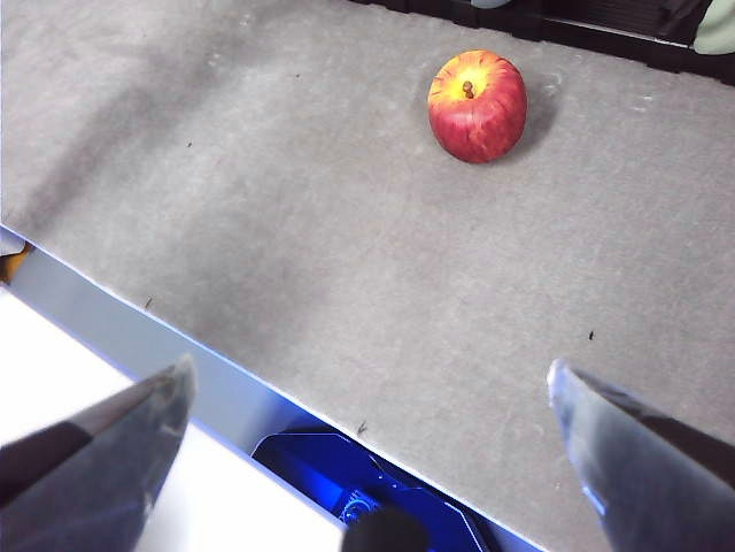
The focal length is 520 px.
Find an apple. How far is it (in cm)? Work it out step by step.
Position in the image: (477, 106)
Opposite edges: (477, 50), (477, 163)
Span in pixels = 163 - 50 = 113 px
Real span: about 7.7 cm
Distance = focal length * real span / span in pixels = 520 * 7.7 / 113 = 35.4 cm
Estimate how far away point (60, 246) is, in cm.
49.1
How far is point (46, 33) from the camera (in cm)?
62.8
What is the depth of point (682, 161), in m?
0.36
